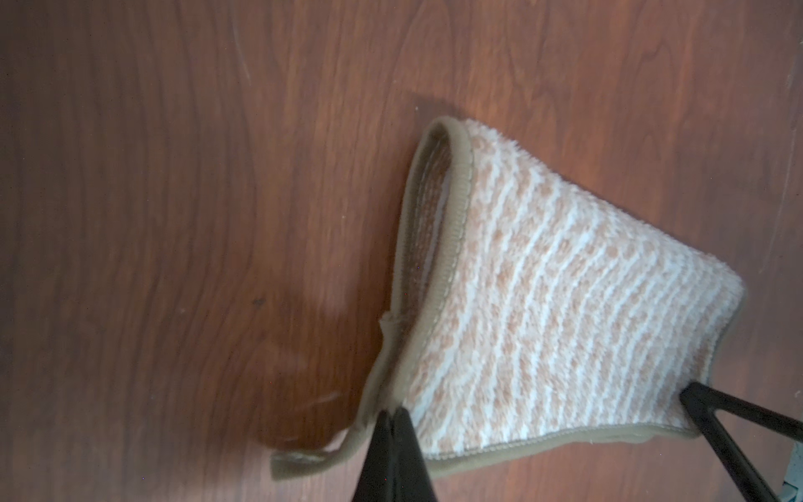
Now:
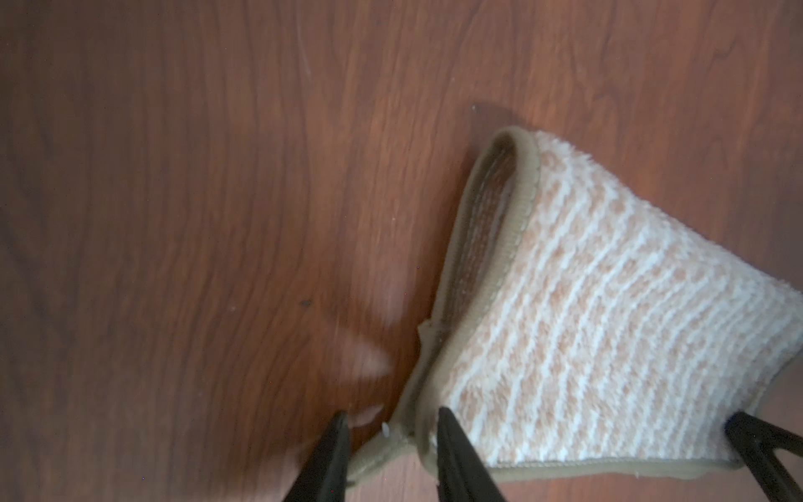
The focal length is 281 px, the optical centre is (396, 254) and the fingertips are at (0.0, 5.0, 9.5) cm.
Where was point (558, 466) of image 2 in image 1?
[521, 445]
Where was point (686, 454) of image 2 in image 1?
[632, 419]
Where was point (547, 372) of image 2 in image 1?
[499, 352]
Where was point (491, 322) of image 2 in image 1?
[456, 308]
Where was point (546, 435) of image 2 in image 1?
[506, 414]
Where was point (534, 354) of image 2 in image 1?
[490, 336]
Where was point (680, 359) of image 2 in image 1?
[623, 331]
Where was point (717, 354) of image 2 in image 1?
[660, 326]
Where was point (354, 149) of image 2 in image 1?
[299, 151]
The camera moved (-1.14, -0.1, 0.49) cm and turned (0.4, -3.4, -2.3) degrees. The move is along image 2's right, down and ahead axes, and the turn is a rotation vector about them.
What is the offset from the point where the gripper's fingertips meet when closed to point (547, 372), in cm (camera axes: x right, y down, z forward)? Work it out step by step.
In image 1: (499, 352)
Lens distortion: small
With the camera's turn undone = (499, 352) rotated by (-0.4, 3.4, 2.3) degrees = (514, 361)
Shift in x = 514 − 547 = -33 px
Pixels from centre = 514 − 396 = 118 px
Depth = (focal length × move right − pixels from centre × move ahead) / shift = (281 × (-1.14) − 118 × 0.49) / (-33) = (-320.34 − 57.82) / (-33) = -378.16 / (-33) = 11.5 cm
Right of the camera ≈ 6.2 cm
Down from the camera ≈ 4.5 cm
From the fingertips = (right, down, depth) − fingertips = (6.2, 4.5, 11.5) − (0.0, 5.0, 9.5) = (6.2, -0.5, 2.0) cm
Between the fingers? no
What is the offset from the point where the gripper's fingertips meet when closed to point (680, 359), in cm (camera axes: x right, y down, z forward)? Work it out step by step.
In image 1: (623, 331)
Lens distortion: small
With the camera's turn undone = (623, 331) rotated by (-0.4, 3.4, 2.3) degrees = (649, 347)
Shift in x = 649 − 680 = -31 px
Pixels from centre = 649 − 396 = 253 px
Depth = (focal length × move right − pixels from centre × move ahead) / shift = (281 × (-1.14) − 253 × 0.49) / (-31) = (-320.34 − 123.97) / (-31) = -444.31 / (-31) = 14.3 cm
Right of the camera ≈ 14.5 cm
Down from the camera ≈ 5.0 cm
From the fingertips = (right, down, depth) − fingertips = (14.5, 5.0, 14.3) − (0.0, 5.0, 9.5) = (14.5, 0.0, 4.8) cm
Between the fingers? no
